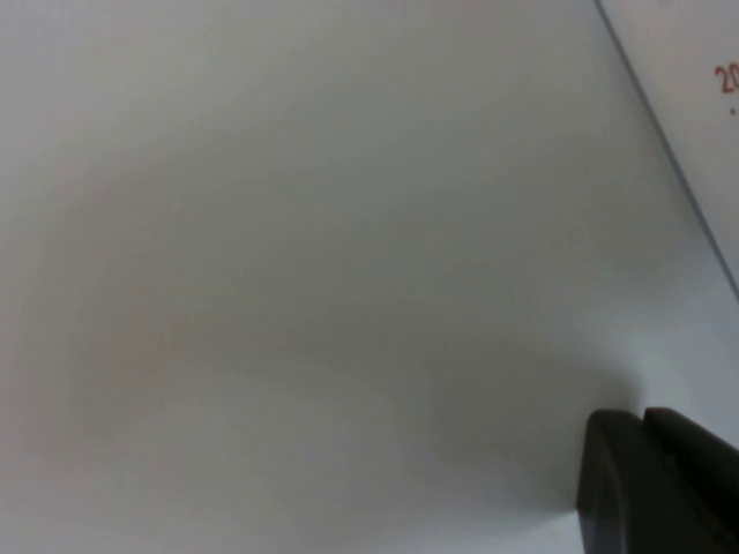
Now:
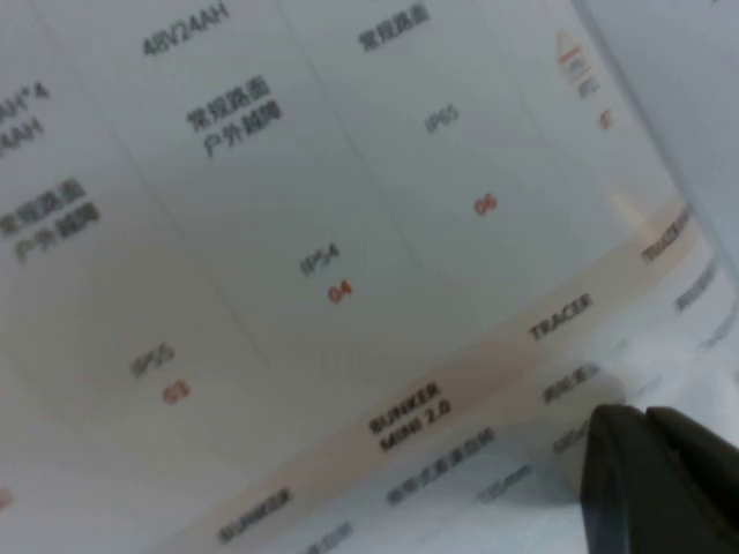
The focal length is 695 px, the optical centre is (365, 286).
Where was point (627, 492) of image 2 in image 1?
on the gripper
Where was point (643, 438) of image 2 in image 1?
on the gripper
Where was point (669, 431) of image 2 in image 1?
on the gripper
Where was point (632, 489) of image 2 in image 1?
on the gripper
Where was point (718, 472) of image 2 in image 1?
on the gripper
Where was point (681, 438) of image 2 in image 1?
on the gripper
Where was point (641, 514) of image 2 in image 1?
on the gripper
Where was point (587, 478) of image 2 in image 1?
on the gripper
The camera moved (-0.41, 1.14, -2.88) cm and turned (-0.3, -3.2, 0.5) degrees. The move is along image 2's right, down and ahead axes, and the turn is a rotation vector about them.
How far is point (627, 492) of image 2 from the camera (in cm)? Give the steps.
Match in image 1: it moves with the camera, so can't triangulate
Depth ≈ 8.5 cm
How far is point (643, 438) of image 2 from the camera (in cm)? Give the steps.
Match in image 1: it moves with the camera, so can't triangulate
Depth ≈ 9.8 cm
